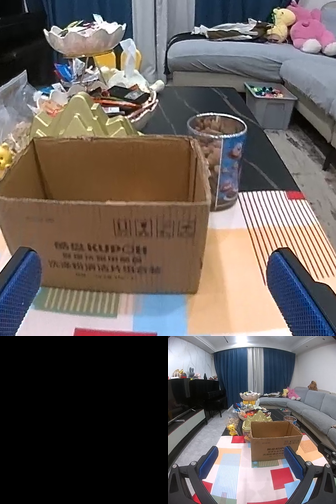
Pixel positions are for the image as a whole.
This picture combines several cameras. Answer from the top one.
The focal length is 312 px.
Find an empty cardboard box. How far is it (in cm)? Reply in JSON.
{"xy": [104, 212], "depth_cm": 29.7}
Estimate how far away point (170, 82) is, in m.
2.061
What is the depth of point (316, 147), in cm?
157.1
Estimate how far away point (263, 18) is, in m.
2.489
